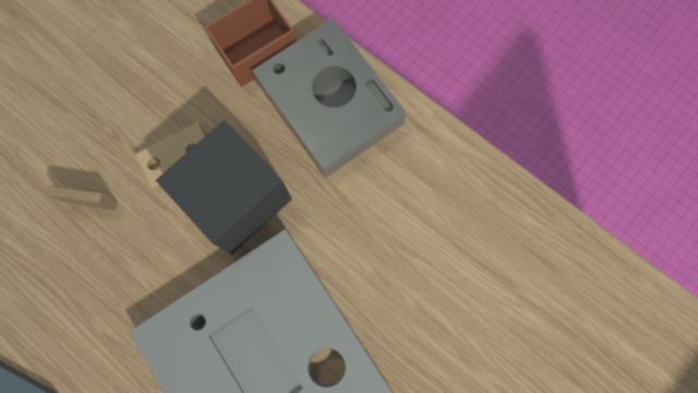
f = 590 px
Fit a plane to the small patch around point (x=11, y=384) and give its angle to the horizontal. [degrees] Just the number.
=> 0
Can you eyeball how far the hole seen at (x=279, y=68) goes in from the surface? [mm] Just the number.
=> 13
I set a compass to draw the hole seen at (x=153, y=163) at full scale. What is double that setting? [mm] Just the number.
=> 13
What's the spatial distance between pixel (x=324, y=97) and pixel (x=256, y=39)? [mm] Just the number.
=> 99
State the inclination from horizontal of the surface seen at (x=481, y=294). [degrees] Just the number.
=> 0
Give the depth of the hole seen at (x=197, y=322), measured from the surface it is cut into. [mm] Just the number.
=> 26
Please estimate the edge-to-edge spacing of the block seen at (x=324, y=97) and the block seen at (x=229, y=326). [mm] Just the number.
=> 66
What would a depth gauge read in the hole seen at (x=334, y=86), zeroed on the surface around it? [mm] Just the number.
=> 30
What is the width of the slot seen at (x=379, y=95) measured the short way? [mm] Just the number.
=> 10
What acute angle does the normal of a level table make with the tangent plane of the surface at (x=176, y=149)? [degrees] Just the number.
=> 90
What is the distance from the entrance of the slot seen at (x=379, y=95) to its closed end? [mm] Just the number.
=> 8
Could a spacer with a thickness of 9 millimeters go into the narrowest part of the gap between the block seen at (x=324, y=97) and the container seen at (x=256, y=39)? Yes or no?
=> no
